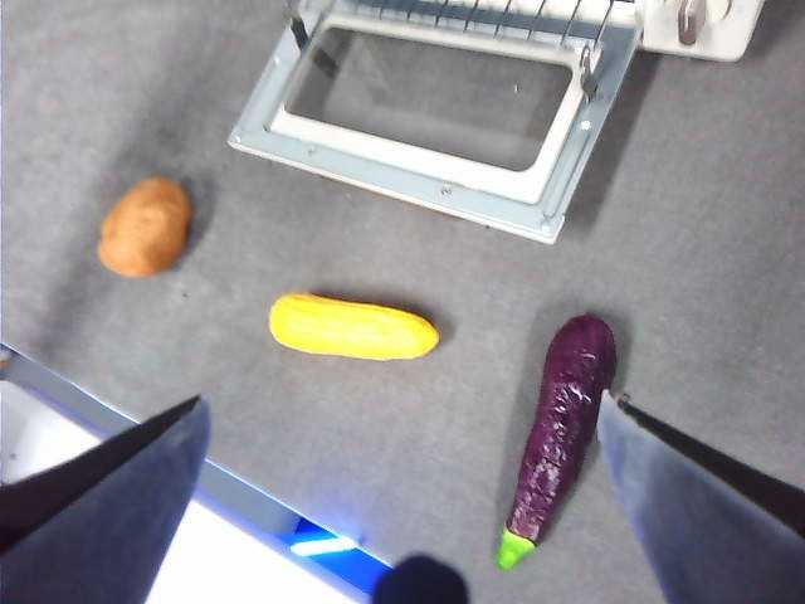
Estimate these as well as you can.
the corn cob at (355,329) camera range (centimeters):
41.1
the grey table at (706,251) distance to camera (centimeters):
38.2
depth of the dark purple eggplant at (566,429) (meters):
0.354
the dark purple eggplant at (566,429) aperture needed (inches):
1.4
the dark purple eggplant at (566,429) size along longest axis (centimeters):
15.0
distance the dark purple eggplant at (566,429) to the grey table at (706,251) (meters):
0.155
